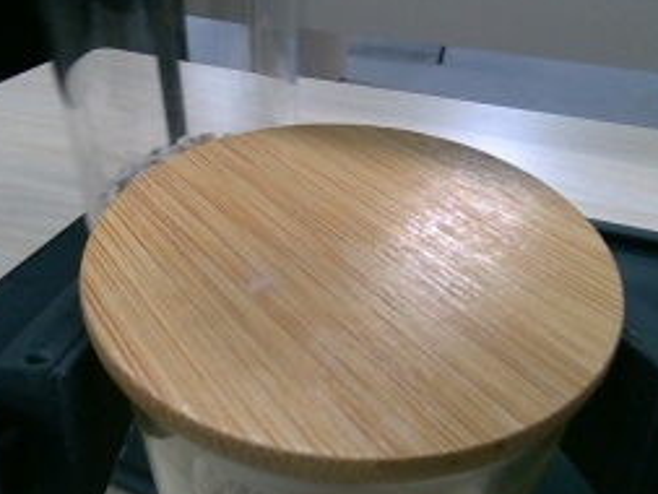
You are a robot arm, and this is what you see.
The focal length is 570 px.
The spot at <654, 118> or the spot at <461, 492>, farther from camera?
spot at <654, 118>

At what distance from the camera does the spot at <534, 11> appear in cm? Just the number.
165.5

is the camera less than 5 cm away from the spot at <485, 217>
no

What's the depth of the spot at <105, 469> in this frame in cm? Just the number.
7.8

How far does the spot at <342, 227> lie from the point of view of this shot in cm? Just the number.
8.2

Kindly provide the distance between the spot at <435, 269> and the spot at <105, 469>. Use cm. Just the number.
5.4

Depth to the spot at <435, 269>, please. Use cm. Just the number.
7.7

